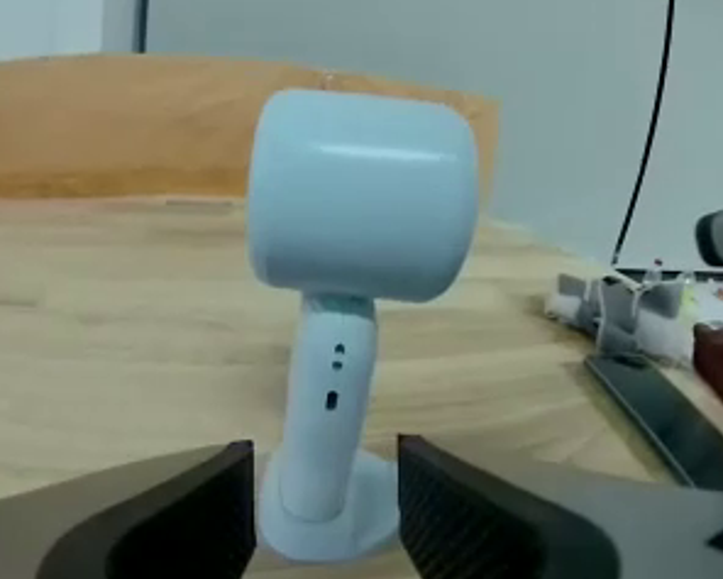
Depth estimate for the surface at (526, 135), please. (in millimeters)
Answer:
roughly 1057 mm
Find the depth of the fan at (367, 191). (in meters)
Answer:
roughly 0.082 m
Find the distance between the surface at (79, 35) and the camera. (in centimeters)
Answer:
roughly 48.5 cm
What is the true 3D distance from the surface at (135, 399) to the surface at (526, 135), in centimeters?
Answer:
roughly 121.1 cm
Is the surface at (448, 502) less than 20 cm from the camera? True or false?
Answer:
true
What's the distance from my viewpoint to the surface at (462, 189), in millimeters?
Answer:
roughly 84 mm
